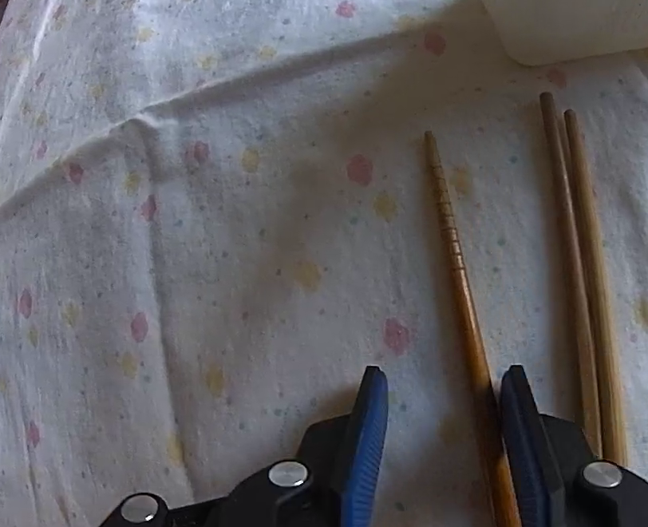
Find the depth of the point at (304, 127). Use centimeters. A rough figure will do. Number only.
16
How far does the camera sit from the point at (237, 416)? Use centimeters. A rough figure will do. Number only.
14
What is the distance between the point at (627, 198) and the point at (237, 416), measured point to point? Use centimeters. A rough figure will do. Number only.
13
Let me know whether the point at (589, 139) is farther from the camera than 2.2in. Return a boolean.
true
